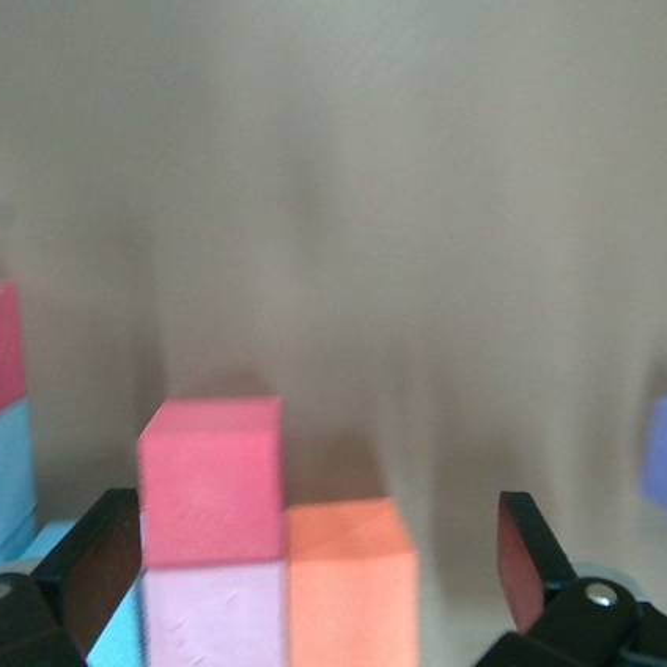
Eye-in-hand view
To reach the pink block at pixel x=211, y=615 from the image centre, should the gripper move towards or away from the image's left edge?
Options: away from | towards

towards

If the photo is revealed on screen with an upward wipe, which of the pink block at pixel x=211, y=615 or the reddish-pink block at pixel x=211, y=482 shows up first?
Options: the reddish-pink block | the pink block

the pink block

Which side of the pink block at pixel x=211, y=615 would you tap to send it toward the middle of the picture, right or left?
Options: left | right

left

Which way should the camera pan to bring the reddish-pink block at pixel x=211, y=482 to the centre of the view, left or right?
Options: right | left

left

